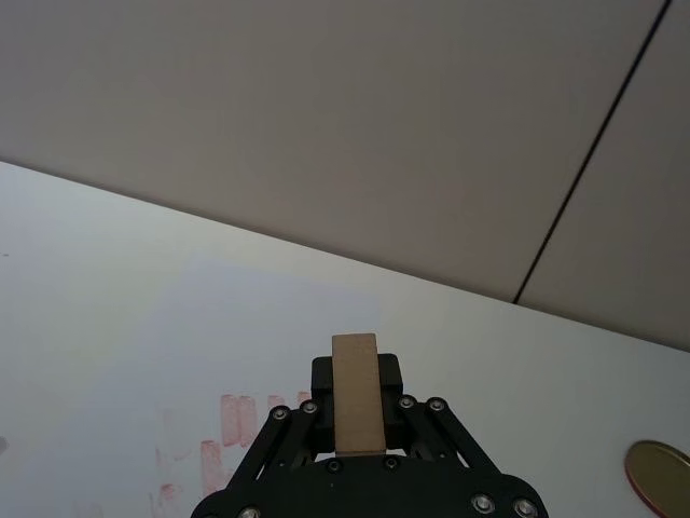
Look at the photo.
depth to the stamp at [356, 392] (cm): 15.8
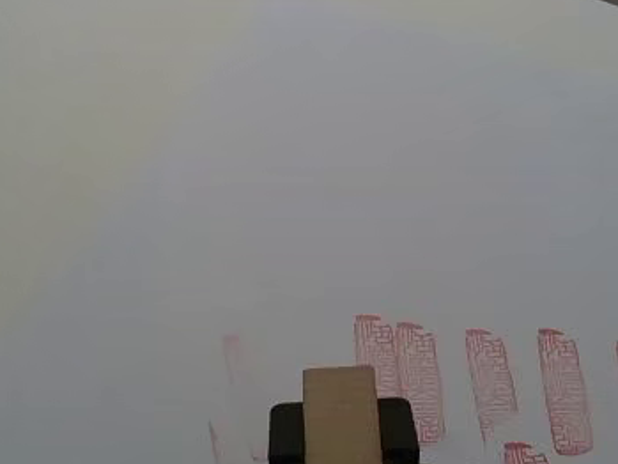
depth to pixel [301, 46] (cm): 29.9
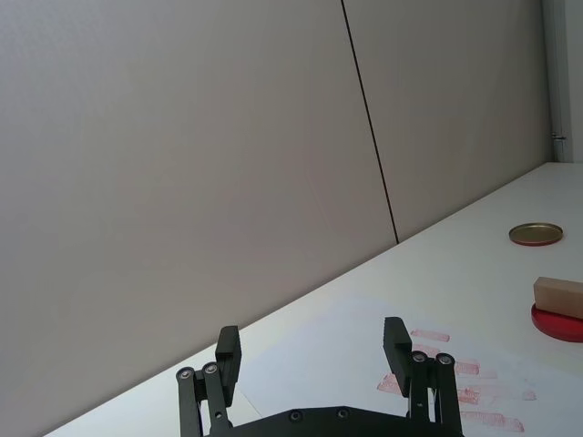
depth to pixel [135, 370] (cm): 43.7
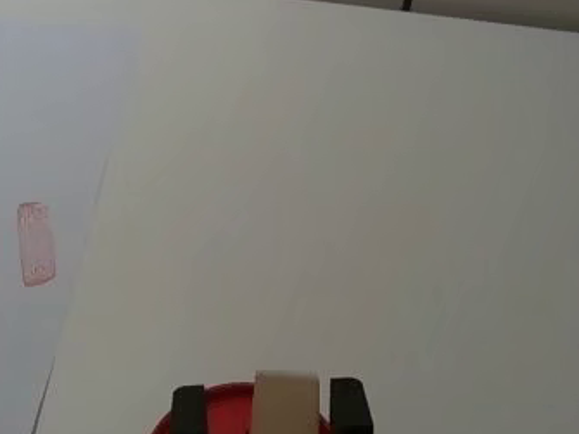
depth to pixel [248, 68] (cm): 33.2
